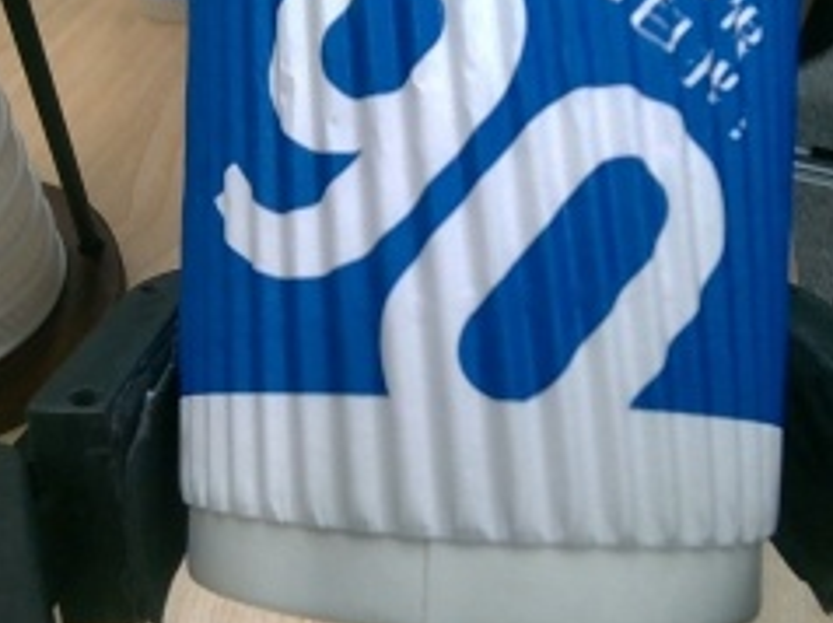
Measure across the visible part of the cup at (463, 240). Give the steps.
Physical size ~ 5.3 cm
Edges: (186, 233), (784, 250)
Size in pixels = sqrt((784 - 186)**2 + (250 - 233)**2) = 598 px
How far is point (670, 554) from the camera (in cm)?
6.0
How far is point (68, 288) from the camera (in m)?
0.248
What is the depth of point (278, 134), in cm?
6.1
